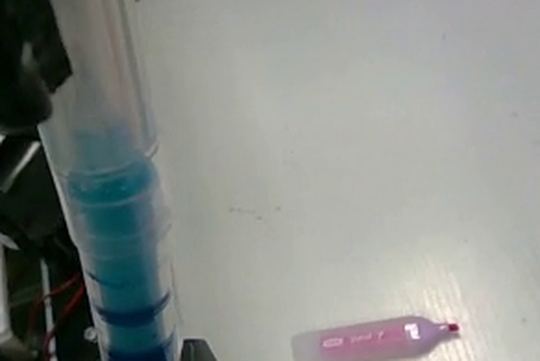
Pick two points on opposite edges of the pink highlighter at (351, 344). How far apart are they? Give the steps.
Real size ≈ 10.4 cm
Endpoints: (292, 353), (457, 330)
Size in pixels = √((457 - 292)² + (353 - 330)²) = 167 px
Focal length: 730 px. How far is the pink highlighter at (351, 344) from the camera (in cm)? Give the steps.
Depth = focal length × real size / size in pixels = 730 × 10.4 / 167 = 45.5 cm
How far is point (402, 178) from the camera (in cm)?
50.9
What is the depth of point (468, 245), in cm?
47.1
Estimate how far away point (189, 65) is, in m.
0.63
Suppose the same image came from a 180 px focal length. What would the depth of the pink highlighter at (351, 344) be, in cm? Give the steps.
Depth = focal length × real size / size in pixels = 180 × 10.4 / 167 = 11.2 cm
